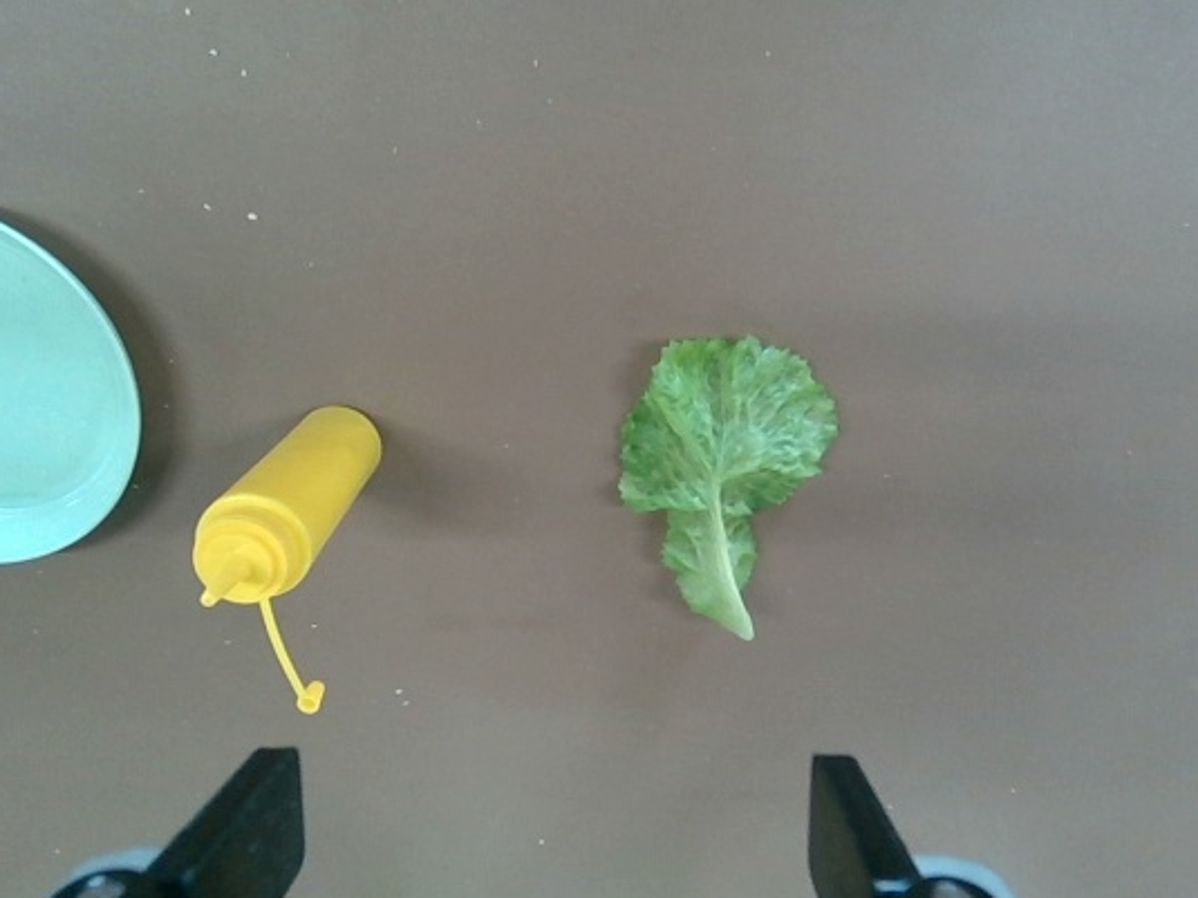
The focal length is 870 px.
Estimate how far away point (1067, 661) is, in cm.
55.5
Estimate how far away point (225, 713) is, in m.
0.551
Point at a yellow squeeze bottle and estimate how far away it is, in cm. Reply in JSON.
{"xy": [260, 538], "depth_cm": 33.9}
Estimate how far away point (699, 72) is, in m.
0.425
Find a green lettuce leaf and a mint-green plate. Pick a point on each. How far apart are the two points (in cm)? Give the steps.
Green lettuce leaf: pixel (733, 422), depth ≈ 47.2 cm
Mint-green plate: pixel (21, 419), depth ≈ 47.4 cm
Difference across the image ≈ 39.2 cm
Depth difference = 47.4 − 47.2 = 0.2 cm
Total distance = √(difference across the image² + depth difference²) = √(39.2² + 0.2²) = 39.2 cm
